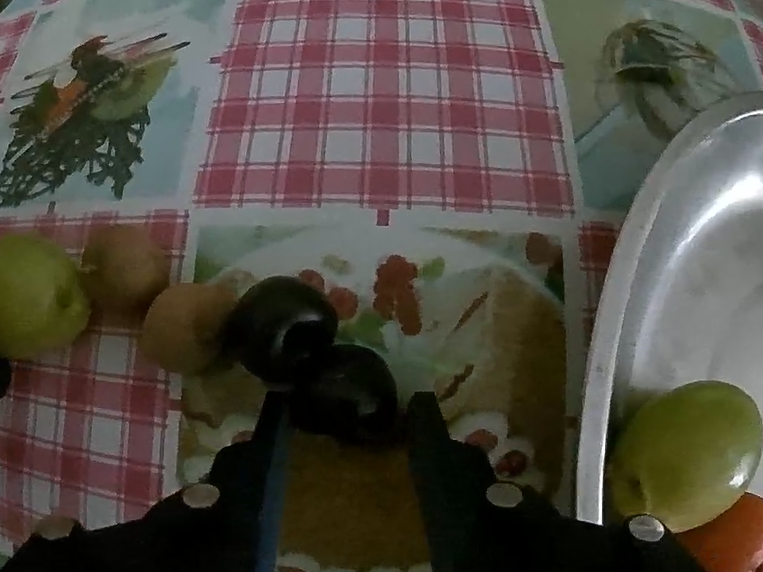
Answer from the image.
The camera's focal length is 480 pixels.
Query: Which is it in the photo: is the green fruit at (23, 301) to the left or to the right of the small dark fruit at (284, 323)?
Result: left
Query: Is the width of the small dark fruit at (284, 323) smaller than 1 cm?
Result: no
